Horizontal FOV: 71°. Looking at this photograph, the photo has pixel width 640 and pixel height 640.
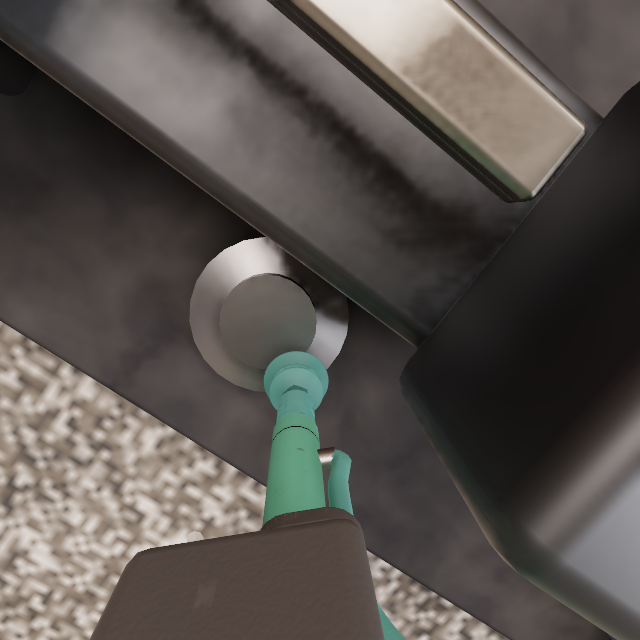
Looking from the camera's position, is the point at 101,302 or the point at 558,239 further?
the point at 101,302

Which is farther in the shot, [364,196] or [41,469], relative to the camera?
[41,469]

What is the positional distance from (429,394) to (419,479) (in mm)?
157

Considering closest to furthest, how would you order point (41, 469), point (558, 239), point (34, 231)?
point (558, 239), point (34, 231), point (41, 469)

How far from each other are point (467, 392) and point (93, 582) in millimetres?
310

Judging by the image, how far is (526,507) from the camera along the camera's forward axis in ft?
0.31

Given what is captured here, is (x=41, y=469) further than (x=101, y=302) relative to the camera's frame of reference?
Yes

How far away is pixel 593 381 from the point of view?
9.8 cm

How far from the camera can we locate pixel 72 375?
277 mm

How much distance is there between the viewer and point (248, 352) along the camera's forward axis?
243 millimetres

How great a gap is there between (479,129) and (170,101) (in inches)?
4.50

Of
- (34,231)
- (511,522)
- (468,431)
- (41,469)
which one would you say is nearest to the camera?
(511,522)

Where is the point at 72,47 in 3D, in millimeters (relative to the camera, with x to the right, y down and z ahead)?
(-89, -97, 161)

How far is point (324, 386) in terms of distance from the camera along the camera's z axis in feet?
0.75

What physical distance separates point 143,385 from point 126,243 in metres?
0.08

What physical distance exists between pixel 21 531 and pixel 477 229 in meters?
0.34

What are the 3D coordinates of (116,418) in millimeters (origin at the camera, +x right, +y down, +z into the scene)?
(-129, 62, 285)

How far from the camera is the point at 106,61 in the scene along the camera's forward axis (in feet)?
0.53

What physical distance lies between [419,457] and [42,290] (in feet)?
0.81

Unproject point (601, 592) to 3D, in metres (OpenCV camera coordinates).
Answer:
(0.058, 0.056, 0.093)

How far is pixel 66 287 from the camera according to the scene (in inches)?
9.95

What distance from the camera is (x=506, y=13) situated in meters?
0.23

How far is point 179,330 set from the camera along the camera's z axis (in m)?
0.26
